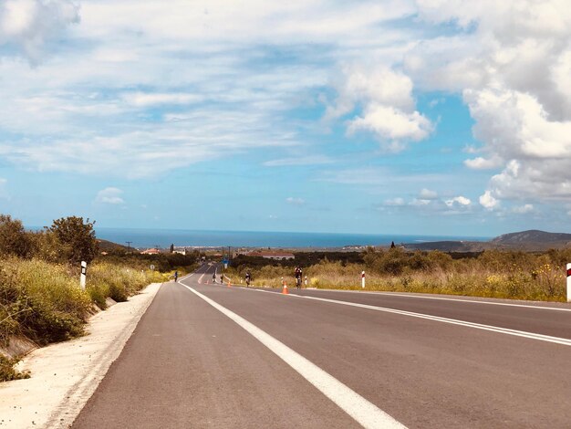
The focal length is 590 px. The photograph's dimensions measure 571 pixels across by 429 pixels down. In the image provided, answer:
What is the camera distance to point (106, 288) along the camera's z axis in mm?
21312

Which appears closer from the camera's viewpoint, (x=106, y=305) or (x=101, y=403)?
(x=101, y=403)

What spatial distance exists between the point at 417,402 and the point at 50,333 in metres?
8.04

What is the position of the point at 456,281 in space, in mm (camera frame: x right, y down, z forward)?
(7391, 2897, 25469)

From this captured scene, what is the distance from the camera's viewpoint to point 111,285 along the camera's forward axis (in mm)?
23297

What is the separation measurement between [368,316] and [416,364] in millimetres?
6673

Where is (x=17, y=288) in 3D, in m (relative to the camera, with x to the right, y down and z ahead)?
(-4.79, 1.33, 10.55)

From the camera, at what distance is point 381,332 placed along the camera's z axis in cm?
1087

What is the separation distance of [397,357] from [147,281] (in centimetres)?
5500

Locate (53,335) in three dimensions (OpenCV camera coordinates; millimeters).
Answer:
(-4444, 2314, 11281)

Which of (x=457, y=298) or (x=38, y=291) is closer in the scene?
(x=38, y=291)

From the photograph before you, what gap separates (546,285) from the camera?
19.2 m

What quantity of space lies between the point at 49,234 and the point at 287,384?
26.5 meters

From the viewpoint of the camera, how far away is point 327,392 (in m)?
6.11

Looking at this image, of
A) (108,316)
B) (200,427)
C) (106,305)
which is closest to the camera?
(200,427)

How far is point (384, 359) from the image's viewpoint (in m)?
7.97

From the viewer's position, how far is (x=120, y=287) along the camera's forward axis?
973 inches

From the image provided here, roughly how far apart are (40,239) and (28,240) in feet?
3.64

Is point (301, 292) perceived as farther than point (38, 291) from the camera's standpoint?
Yes

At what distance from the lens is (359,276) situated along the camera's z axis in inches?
1791

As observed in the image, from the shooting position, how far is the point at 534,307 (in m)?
15.3

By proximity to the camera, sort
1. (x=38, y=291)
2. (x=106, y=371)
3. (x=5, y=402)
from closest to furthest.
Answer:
(x=5, y=402)
(x=106, y=371)
(x=38, y=291)

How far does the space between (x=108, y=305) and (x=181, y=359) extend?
13338 millimetres
